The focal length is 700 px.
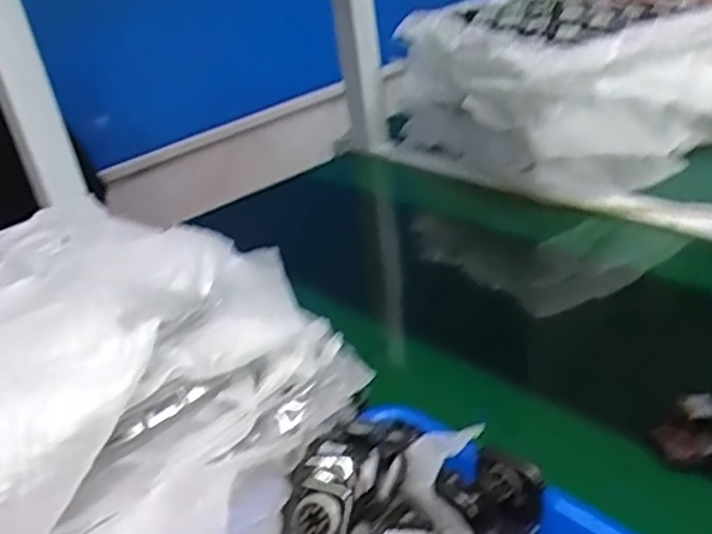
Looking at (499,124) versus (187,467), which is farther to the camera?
(499,124)

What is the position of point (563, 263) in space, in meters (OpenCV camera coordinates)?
(0.241, -0.003, 0.808)

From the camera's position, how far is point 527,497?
380mm

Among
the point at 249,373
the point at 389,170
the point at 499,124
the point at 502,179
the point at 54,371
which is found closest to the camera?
the point at 54,371

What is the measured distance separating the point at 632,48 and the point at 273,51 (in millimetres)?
752

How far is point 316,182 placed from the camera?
3.370ft

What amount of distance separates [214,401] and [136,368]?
61 mm

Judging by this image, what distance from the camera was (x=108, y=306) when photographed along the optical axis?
15.76 inches

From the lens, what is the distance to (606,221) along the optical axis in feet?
2.579

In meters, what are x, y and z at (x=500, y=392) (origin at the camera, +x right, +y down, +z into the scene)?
(0.216, 0.187, 1.033)

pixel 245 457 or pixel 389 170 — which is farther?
pixel 389 170

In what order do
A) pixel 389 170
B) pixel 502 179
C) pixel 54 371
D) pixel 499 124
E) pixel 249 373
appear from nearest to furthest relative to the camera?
pixel 54 371, pixel 249 373, pixel 499 124, pixel 502 179, pixel 389 170

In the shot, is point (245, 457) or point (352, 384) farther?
point (352, 384)

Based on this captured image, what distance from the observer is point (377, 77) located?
3.163ft

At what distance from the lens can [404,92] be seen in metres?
0.953

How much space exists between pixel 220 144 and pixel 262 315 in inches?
45.45

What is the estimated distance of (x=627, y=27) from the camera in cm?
76.4

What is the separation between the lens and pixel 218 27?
1115mm

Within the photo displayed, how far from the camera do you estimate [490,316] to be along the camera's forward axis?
0.971 meters

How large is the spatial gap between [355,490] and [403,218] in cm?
64.6

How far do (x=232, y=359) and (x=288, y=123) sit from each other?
126.9 cm

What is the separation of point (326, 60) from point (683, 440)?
123.7 centimetres

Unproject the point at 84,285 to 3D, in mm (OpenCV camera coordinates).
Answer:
(-159, 11, 414)
